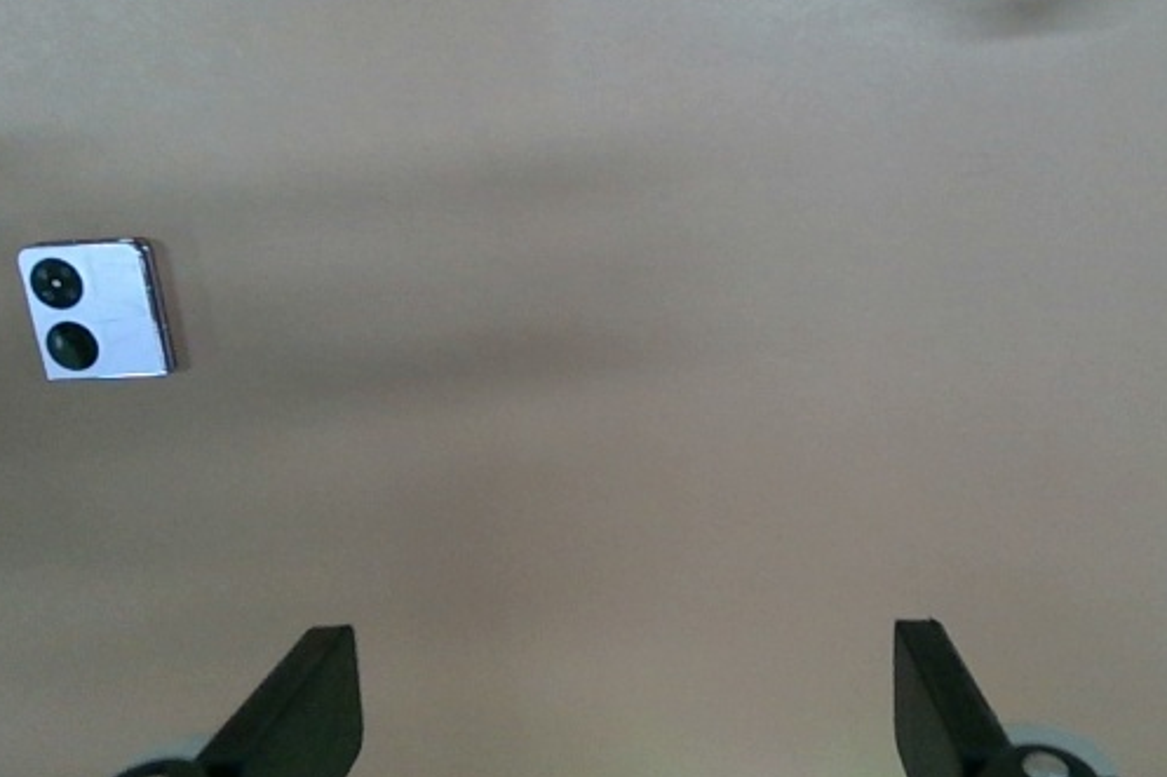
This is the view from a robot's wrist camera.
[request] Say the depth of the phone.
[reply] Roughly 0.541m
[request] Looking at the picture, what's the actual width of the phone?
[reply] Roughly 0.079m
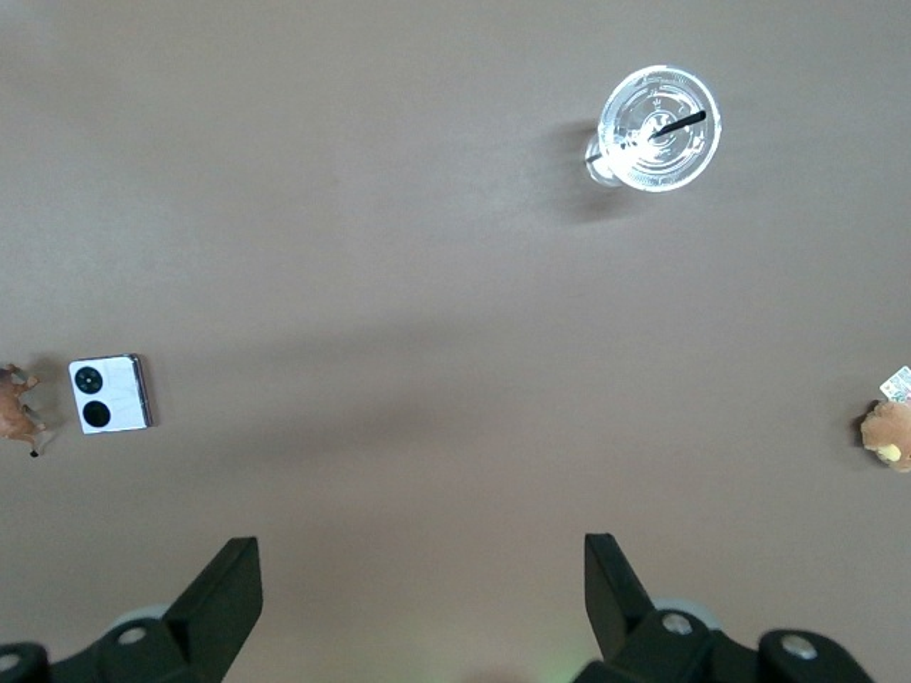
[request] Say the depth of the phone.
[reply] Roughly 0.613m
